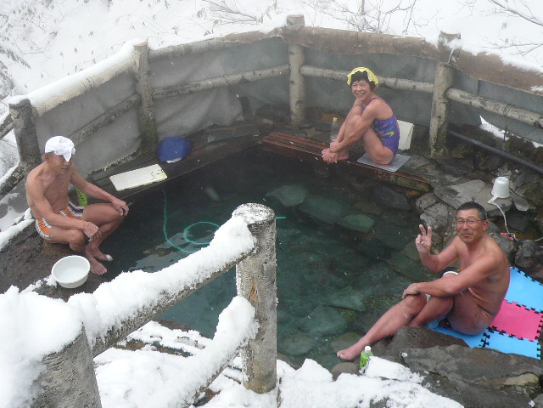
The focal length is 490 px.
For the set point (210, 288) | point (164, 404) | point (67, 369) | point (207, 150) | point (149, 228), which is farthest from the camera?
point (207, 150)

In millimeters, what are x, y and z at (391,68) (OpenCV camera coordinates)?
(1656, -1866, 6785)

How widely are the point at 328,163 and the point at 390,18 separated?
6.61m

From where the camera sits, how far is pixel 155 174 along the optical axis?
263 inches

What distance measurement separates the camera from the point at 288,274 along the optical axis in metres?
5.47

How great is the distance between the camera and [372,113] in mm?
6113

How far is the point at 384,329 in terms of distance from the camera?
420 centimetres

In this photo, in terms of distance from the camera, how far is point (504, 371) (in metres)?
3.02

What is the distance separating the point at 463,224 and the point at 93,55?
1542 centimetres

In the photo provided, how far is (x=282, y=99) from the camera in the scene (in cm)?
802

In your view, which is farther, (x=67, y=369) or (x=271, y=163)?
(x=271, y=163)

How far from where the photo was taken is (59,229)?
16.3ft

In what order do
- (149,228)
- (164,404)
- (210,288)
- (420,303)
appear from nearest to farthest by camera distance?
1. (164,404)
2. (420,303)
3. (210,288)
4. (149,228)

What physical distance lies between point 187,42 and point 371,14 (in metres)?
6.83

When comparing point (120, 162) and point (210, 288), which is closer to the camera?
point (210, 288)

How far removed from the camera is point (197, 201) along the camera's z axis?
6.68m

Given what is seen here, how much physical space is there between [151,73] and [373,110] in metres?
3.12

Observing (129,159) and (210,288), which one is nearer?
(210,288)

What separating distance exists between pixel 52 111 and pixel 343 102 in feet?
13.6

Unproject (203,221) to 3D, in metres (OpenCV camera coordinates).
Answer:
(-0.88, 0.22, 6.36)

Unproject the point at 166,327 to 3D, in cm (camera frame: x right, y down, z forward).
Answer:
(-86, 101, 404)

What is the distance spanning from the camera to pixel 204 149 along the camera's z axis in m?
7.33

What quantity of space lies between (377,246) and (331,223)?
0.69 m
